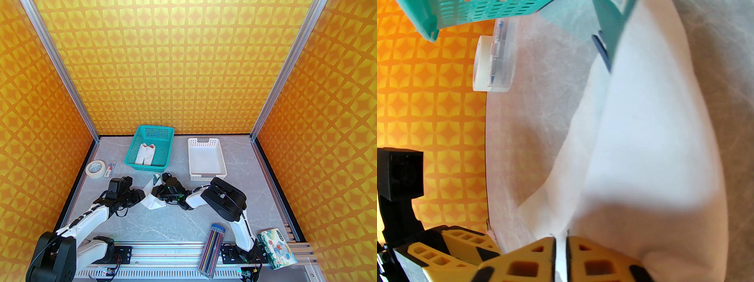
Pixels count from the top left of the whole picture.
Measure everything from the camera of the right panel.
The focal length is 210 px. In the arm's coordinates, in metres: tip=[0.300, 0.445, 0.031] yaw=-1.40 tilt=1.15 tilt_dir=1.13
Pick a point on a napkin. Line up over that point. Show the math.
Napkin: pixel (651, 119)
Spot straight below the gripper: (603, 227)
Gap right in the picture ~ 0.037 m
Gap up in the picture ~ 0.052 m
Picture right, in the arm's axes = (cos(yaw), sin(yaw)) = (cos(-1.40), sin(-1.40)) = (0.170, -0.985)
Picture up, in the arm's axes = (-sin(yaw), cos(yaw)) = (0.985, 0.170)
Move = gap right * picture right + gap up * picture up = 0.037 * (0.170, -0.985) + 0.052 * (0.985, 0.170) = (0.058, -0.028) m
Goal = tip + move = (0.300, 0.445) + (0.058, -0.028) = (0.358, 0.417) m
Distance to move = sqrt(0.058**2 + (-0.028)**2) = 0.064 m
Lined up before the move (within 0.02 m)? 0.064 >= 0.02, so no
